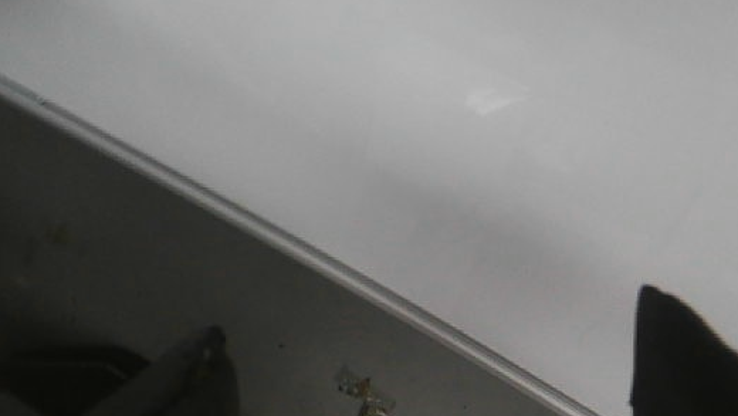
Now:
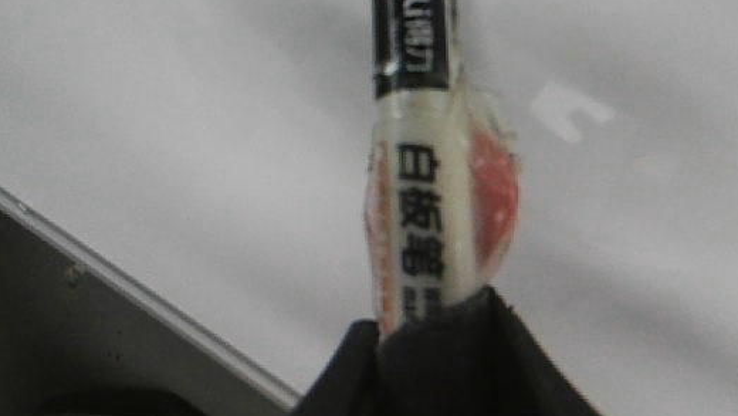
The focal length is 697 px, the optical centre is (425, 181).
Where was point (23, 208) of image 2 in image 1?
[41, 89]
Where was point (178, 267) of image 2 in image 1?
[167, 118]
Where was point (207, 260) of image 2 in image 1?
[191, 105]
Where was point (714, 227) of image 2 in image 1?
[493, 4]
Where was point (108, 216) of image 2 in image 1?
[114, 82]
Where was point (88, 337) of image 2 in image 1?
[43, 302]
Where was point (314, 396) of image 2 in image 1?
on the gripper
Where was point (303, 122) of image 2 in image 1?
out of view
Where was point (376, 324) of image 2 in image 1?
on the gripper
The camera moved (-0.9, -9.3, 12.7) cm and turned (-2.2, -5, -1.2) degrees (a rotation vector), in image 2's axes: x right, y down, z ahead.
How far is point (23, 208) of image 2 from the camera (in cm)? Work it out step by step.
In image 1: (41, 89)
Lens distortion: small
Corrected for the turn = (41, 89) rotated by (2.2, 5, 1.2) degrees = (117, 59)
Disparity in y = 59 - 208 = -149 px
Pixels from centre = 59 - 181 = -122 px
Depth = (focal length · move down - pixels from centre · move ahead) / disparity = (697 · (-9.3) - (-122) · 12.7) / (-149) = (-6482.1 - (-1549.4)) / (-149) = -4932.7 / (-149) = 33.1 cm
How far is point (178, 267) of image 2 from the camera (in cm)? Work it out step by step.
In image 1: (167, 118)
Lens distortion: small
Corrected for the turn = (167, 118) rotated by (2.2, 5, 1.2) degrees = (235, 88)
Disparity in y = 88 - 267 = -179 px
Pixels from centre = 88 - 181 = -93 px
Depth = (focal length · move down - pixels from centre · move ahead) / disparity = (697 · (-9.3) - (-93) · 12.7) / (-179) = (-6482.1 - (-1181.1)) / (-179) = -5301 / (-179) = 29.6 cm
